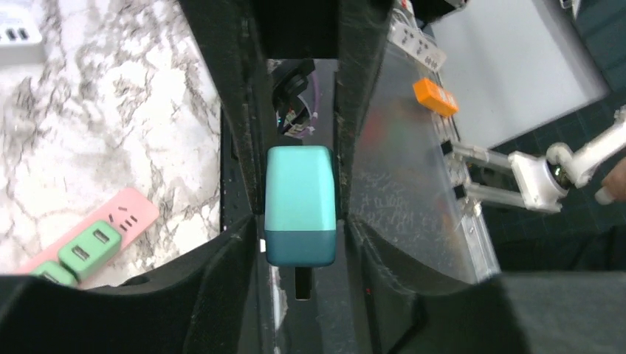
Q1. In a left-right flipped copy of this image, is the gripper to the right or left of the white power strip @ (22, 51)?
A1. Left

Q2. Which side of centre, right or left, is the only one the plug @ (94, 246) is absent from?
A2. Right

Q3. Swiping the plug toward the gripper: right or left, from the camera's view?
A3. Right

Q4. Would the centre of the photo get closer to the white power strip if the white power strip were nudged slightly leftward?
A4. No

